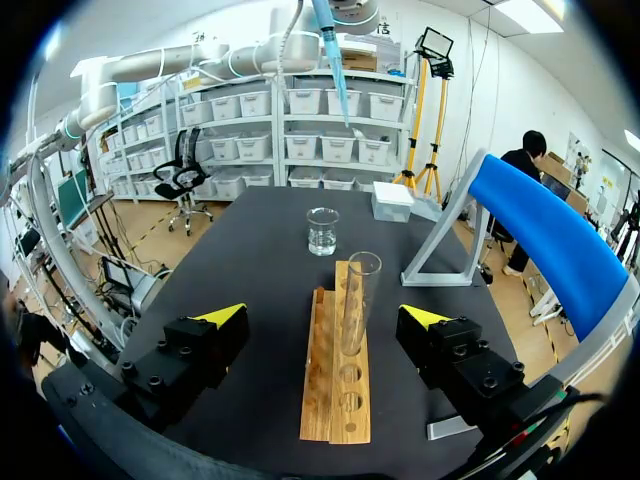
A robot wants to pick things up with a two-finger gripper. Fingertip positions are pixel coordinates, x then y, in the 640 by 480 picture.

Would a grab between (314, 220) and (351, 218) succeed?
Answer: No

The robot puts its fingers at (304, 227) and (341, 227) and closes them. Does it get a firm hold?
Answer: Yes

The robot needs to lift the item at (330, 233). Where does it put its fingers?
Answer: [[302, 228], [343, 229]]

